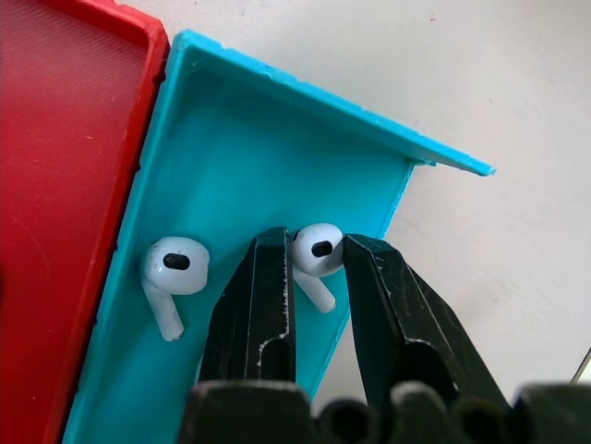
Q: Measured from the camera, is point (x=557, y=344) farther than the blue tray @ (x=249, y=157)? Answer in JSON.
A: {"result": true}
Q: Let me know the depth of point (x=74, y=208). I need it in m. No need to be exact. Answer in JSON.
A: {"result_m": 0.09}
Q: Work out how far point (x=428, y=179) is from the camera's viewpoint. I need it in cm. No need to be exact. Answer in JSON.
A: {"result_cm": 11}
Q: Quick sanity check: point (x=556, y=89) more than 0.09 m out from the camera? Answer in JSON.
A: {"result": true}
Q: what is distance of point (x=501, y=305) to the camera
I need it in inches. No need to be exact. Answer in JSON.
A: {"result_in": 5}
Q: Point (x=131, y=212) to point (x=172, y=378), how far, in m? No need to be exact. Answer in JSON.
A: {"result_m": 0.06}
